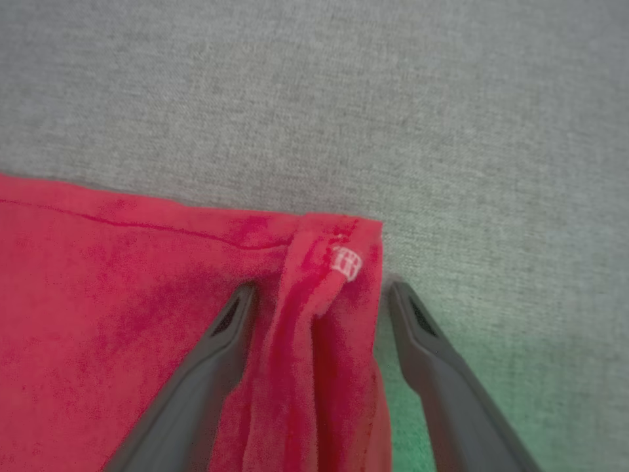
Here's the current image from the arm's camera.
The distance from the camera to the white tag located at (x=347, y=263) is 0.089m.
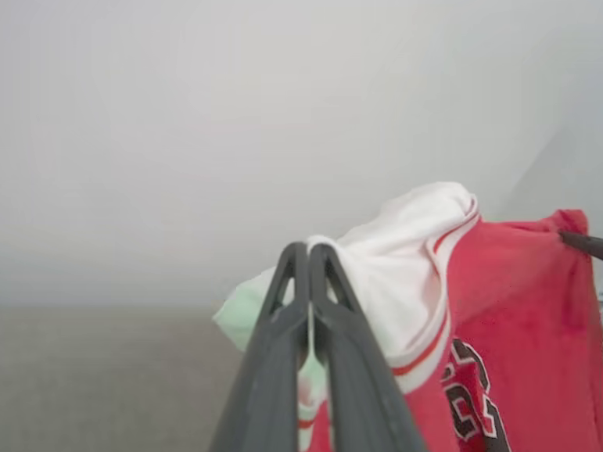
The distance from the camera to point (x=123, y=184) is 0.418m.
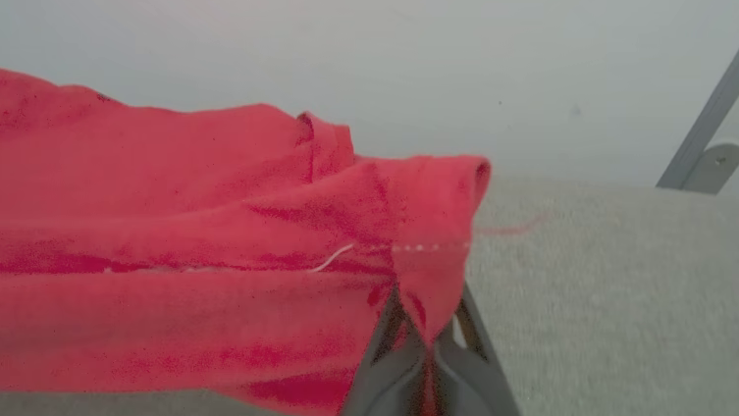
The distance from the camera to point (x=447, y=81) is 0.416m.
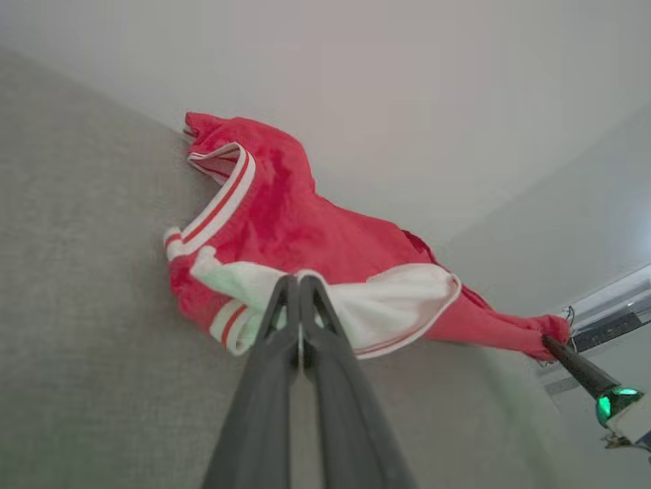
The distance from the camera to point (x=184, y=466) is 0.156m.
